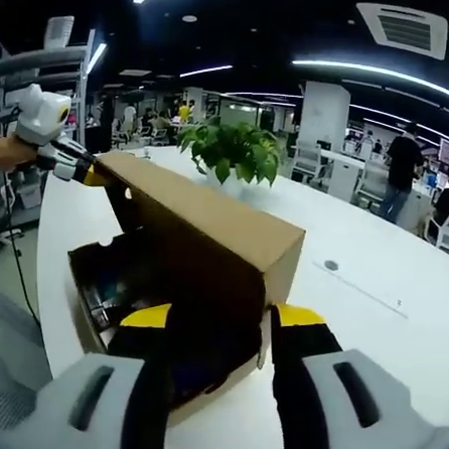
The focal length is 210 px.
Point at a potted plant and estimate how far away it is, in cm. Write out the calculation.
Pixel: (239, 152)
Edge pixels: (178, 135), (276, 174)
Size in the image = √((276 − 178)² + (174 − 135)²) = 105 px
Actual size ≈ 36.0 cm
Distance from the camera = focal length × actual size ÷ size in the image = 210 × 36.0 ÷ 105 = 72.0 cm
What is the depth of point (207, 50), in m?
3.850
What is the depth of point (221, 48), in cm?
369.1
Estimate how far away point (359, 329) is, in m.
0.289
